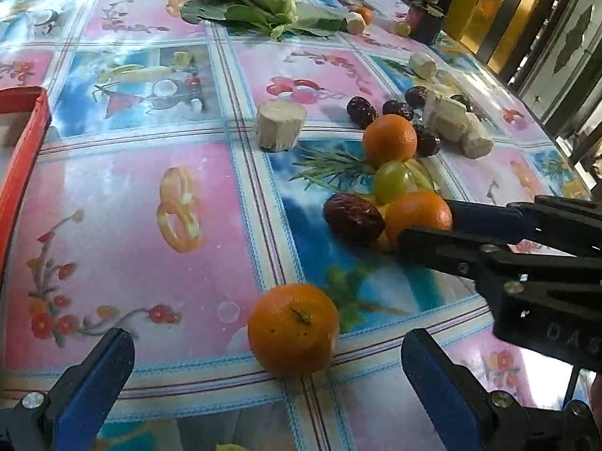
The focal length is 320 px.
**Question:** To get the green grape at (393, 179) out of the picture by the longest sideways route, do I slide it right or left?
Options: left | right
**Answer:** left

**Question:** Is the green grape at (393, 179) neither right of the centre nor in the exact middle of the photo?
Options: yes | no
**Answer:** no

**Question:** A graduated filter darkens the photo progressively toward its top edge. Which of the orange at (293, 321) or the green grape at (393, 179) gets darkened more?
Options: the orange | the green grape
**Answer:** the green grape

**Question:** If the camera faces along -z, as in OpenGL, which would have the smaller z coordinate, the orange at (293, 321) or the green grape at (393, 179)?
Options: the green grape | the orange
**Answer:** the green grape

